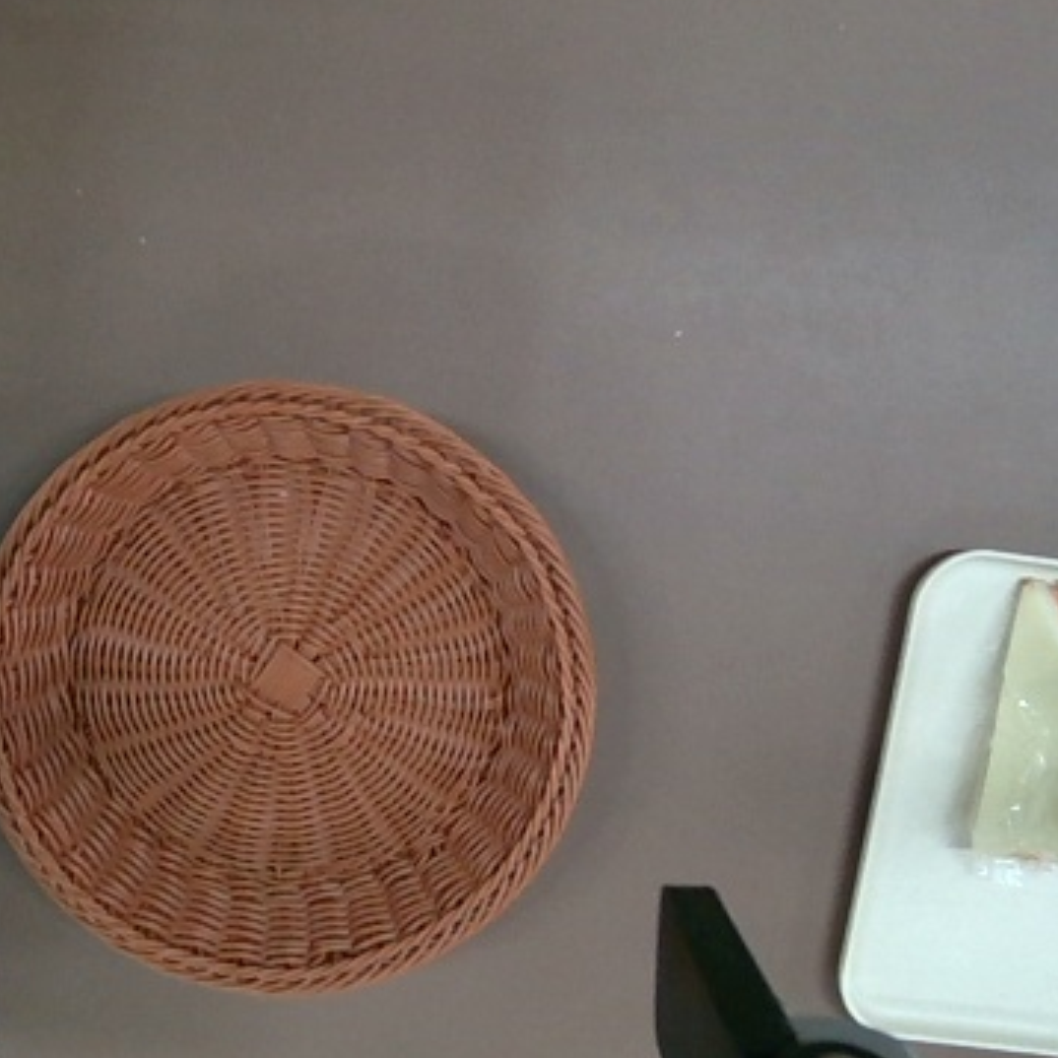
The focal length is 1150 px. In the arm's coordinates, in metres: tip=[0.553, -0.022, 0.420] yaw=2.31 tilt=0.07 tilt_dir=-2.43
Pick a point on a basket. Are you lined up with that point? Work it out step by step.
Basket: at (285, 684)
Spot straight below the gripper: (385, 562)
Gap right in the picture ≈ -0.051 m
Gap up in the picture ≈ -0.060 m
Picture right, in the arm's axes = (cos(yaw), sin(yaw)) = (cos(2.31), sin(2.31)) = (-0.674, 0.739)
Picture up, in the arm's axes = (-sin(yaw), cos(yaw)) = (-0.739, -0.674)
Move = gap right × picture right + gap up × picture up = -0.051 × (-0.674, 0.739) + (-0.060) × (-0.739, -0.674) = (0.079, 0.003) m
Target = tip + move = (0.553, -0.022) + (0.079, 0.003) = (0.632, -0.019) m
Length of the move = √(0.079² + 0.003²) = 0.079 m
Lined up (within 0.02 m)? 0.079 ≥ 0.02, so no
